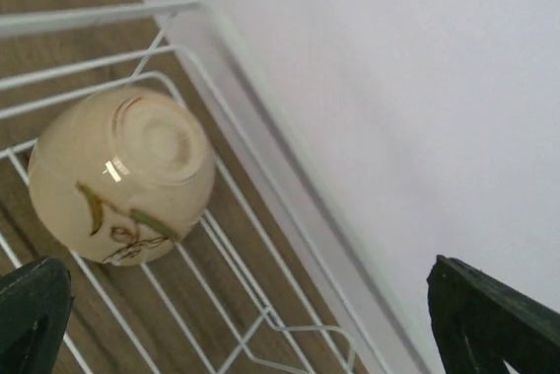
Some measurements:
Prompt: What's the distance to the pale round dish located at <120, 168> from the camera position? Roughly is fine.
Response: 8 inches

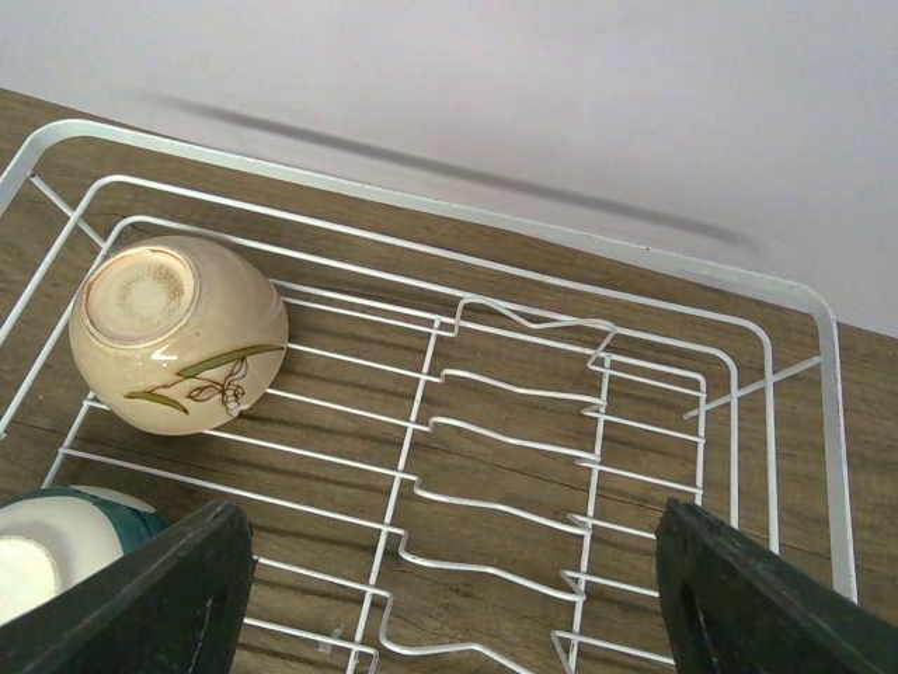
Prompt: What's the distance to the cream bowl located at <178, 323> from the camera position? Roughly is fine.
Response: 11 inches

